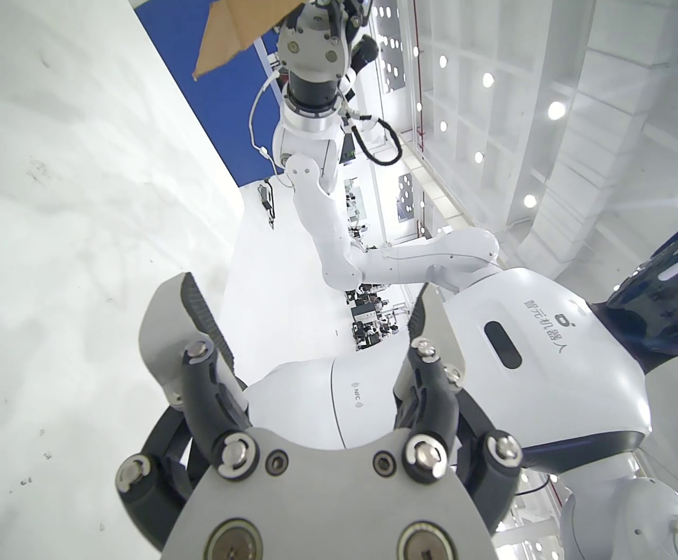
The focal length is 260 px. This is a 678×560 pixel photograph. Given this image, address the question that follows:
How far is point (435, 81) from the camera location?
219.94 inches

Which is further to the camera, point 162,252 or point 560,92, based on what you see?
point 560,92

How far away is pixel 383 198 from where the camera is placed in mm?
6724

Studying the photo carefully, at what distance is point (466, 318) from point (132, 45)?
696 millimetres

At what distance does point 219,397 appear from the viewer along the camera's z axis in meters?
0.074

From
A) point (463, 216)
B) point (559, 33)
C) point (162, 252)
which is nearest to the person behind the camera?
point (162, 252)

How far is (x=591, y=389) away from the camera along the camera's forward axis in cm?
27.2

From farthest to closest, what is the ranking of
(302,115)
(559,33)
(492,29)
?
(492,29) > (559,33) > (302,115)

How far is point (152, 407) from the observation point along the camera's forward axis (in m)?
0.268

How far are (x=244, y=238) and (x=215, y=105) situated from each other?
1523mm

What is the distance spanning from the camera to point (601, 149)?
118.42 inches

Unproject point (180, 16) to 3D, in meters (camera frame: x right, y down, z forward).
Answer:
(-0.435, -0.786, 0.664)

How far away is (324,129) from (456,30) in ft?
21.684

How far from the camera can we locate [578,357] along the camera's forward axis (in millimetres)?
287

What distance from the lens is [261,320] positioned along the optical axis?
220.9cm

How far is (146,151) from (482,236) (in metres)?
0.608

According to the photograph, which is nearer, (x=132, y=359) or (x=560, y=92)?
(x=132, y=359)

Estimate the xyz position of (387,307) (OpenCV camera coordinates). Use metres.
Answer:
(1.489, 0.531, 6.547)

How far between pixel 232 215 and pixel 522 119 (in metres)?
5.289

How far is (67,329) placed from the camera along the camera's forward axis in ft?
0.688

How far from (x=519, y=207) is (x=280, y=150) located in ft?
19.508

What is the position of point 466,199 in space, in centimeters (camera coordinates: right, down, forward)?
(330.0, -211.4, 602.5)
